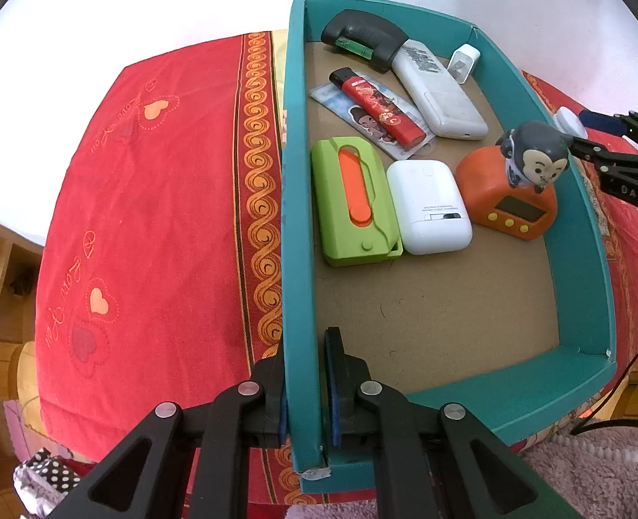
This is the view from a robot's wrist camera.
Input: Checking: how far is the white case @ (428, 213) from the small charger @ (464, 61), in centimeters? No need to be exact. Number only.
Output: 18
Input: What is the depth value of the teal box @ (299, 235), in centimeters? No need to be exact. Number only.
Output: 9
Input: What is the depth value of the orange clock @ (508, 196), in centimeters? No need to be exact. Number only.
Output: 12
Input: In terms of depth, which comes first from the camera: the power bank @ (439, 90) or the point at (394, 322)?
Output: point at (394, 322)
Input: i need the depth for the red lighter @ (378, 99)
I need it in centimeters. No need to be exact. Number only.
Output: 16
Input: Who's closer to the camera, the point at (525, 196) or the small charger @ (464, 61)?
Output: point at (525, 196)
Input: Tell me: the green case @ (356, 204) or the point at (165, 112), which is nearer the camera?
Output: green case @ (356, 204)
Input: What depth does the camera see the white case @ (428, 213) at, in centimeters? No need to be exact. Number only.
Output: 13
